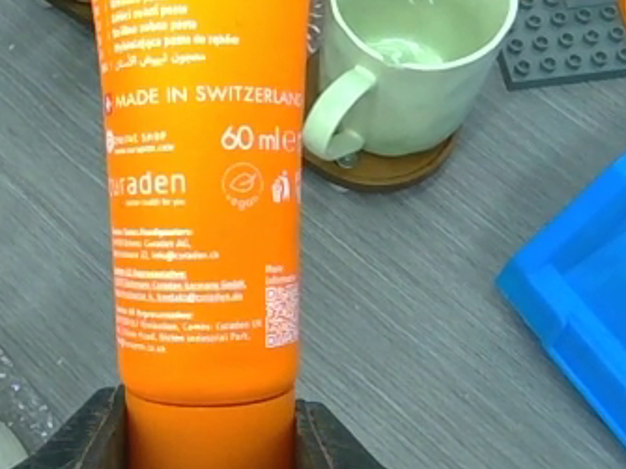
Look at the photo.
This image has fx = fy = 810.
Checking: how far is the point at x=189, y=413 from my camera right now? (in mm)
approximately 122 mm
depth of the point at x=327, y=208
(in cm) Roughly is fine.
approximately 47 cm
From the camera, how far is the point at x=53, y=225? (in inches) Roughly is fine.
approximately 18 in
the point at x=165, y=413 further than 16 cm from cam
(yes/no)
no
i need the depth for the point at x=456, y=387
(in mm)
approximately 430 mm
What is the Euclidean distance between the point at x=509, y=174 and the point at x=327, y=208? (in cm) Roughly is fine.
approximately 11 cm
